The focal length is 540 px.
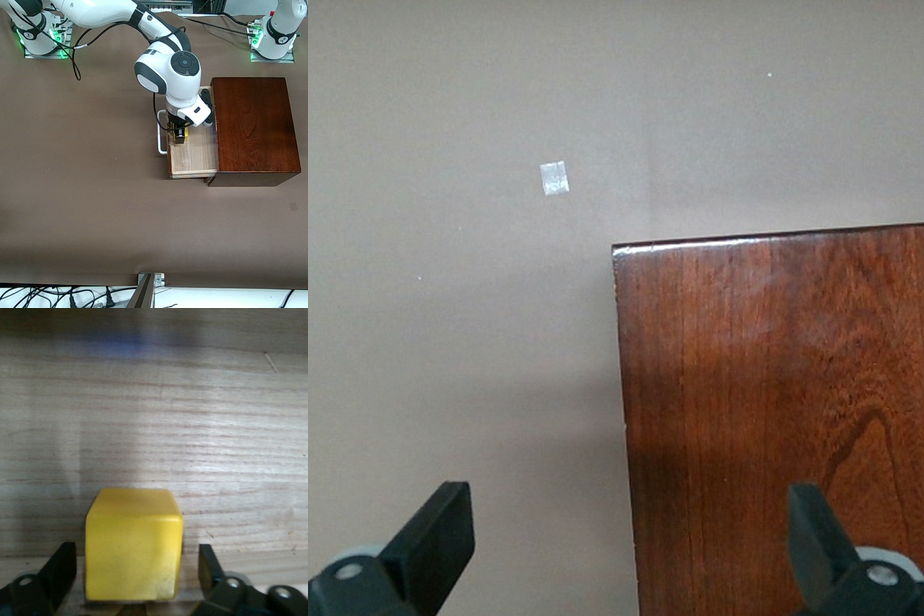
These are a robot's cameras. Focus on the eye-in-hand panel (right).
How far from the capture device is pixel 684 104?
525 millimetres

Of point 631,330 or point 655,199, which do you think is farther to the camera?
point 655,199

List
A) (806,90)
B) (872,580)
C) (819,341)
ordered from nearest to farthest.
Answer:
(872,580) → (819,341) → (806,90)

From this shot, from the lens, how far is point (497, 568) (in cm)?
56.5

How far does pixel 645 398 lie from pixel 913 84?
0.425m

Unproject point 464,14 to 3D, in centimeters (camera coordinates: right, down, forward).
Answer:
(-14.4, -28.0, 52.5)

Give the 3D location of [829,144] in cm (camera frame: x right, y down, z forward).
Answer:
(20.8, -15.9, 52.4)

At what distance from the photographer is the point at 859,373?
331mm

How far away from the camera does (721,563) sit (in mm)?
343

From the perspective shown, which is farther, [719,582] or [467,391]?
[467,391]

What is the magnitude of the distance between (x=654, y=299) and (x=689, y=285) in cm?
2.4

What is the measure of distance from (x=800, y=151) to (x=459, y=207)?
0.338 meters

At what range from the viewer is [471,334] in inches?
21.59

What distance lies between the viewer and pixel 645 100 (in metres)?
0.526

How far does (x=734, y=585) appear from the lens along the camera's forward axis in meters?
0.345

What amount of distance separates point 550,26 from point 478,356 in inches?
12.90

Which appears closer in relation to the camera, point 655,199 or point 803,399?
point 803,399

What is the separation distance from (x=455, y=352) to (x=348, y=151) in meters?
0.222

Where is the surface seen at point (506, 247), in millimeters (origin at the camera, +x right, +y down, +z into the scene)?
(-109, -59, 541)

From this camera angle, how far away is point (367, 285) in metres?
0.548

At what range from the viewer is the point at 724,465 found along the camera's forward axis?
1.107 feet

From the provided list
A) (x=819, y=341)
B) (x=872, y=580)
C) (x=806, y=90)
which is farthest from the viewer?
(x=806, y=90)
